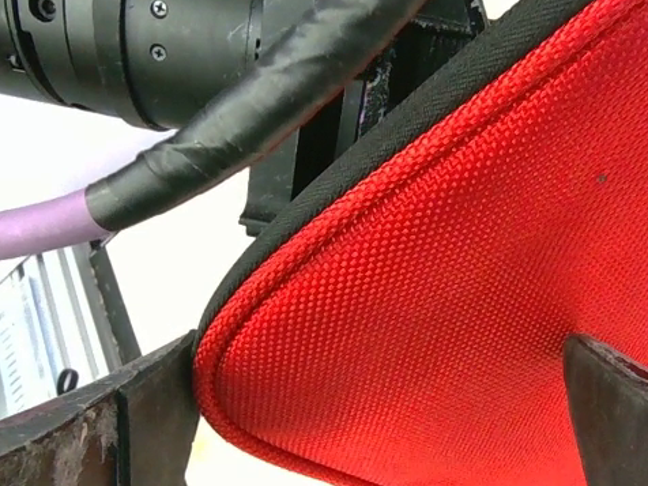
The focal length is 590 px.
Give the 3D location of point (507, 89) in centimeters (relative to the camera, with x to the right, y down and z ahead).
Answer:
(3.0, -2.5, 9.5)

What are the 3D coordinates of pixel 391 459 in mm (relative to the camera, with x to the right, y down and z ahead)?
(18, 56, 150)

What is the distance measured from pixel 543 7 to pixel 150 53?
87 mm

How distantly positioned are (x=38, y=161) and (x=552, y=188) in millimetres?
609

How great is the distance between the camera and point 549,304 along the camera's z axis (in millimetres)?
128

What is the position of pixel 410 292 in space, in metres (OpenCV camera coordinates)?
(0.017, 0.010, 0.115)

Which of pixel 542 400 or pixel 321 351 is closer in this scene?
pixel 321 351

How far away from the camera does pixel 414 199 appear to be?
0.104 meters

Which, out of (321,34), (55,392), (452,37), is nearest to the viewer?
(321,34)

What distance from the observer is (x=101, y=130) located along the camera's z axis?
62.5 cm

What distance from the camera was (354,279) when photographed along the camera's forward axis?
4.38 inches

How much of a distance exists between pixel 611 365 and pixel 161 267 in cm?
51.6

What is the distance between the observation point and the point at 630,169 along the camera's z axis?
0.369 feet

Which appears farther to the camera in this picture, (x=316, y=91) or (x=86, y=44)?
(x=86, y=44)

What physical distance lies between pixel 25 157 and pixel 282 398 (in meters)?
0.570

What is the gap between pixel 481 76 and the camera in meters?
0.096

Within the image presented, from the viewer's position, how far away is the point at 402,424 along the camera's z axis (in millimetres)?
142

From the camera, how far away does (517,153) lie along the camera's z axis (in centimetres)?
10.2

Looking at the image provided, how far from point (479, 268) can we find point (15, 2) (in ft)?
0.383

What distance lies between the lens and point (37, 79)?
0.150 m

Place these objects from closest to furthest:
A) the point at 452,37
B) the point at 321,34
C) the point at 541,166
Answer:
the point at 321,34
the point at 541,166
the point at 452,37

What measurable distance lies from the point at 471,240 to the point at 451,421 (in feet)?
0.192

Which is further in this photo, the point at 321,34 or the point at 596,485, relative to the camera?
the point at 596,485
